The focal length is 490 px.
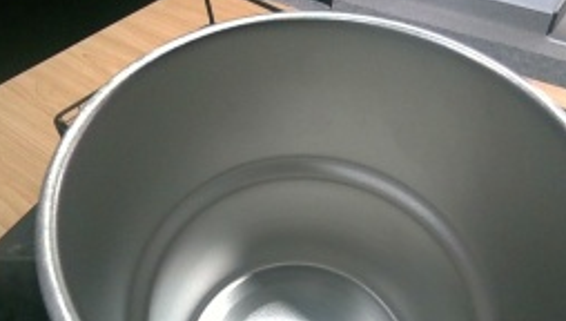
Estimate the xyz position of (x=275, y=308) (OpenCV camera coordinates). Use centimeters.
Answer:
(-0.2, 3.4, 10.9)

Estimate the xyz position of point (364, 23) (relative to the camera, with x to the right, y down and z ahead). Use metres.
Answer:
(0.015, -0.025, 0.089)

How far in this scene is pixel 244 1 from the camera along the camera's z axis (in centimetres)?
59.2

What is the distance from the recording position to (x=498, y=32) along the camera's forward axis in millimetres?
1716

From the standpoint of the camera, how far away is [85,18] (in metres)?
1.23

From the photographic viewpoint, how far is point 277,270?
0.372 ft

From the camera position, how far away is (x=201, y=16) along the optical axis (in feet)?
1.86

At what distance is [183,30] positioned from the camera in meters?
0.55

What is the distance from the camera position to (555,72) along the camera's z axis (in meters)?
1.56

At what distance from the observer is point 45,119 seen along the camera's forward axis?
1.441ft

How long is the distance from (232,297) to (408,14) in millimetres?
1868

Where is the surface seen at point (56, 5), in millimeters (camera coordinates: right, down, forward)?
(-551, -377, 1154)

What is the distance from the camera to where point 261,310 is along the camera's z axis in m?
0.11
